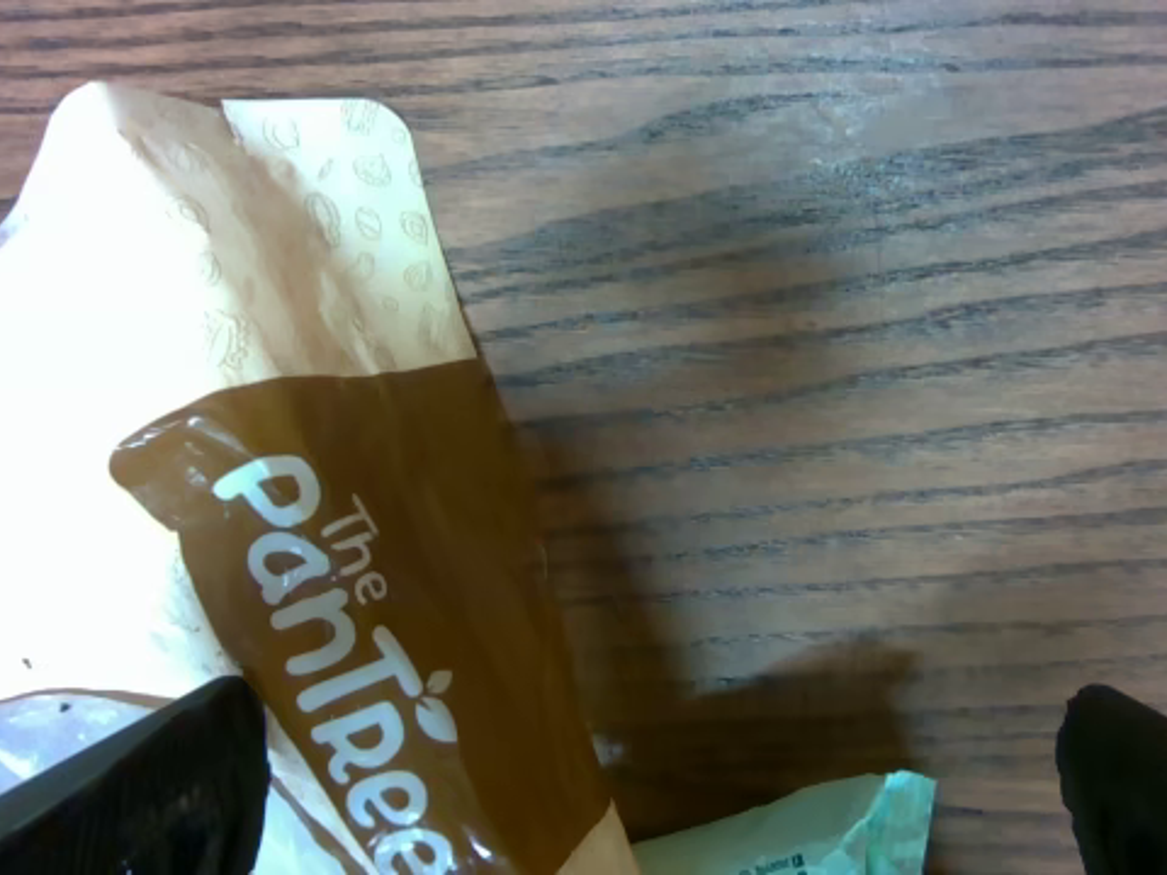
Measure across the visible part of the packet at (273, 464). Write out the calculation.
Actual span ≈ 9.6 cm
Edge pixels: (273, 103), (273, 771)
Apparent span = 771 - 103 = 668 px
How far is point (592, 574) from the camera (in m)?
0.143
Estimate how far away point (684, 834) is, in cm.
14.2
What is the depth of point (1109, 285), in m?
0.127
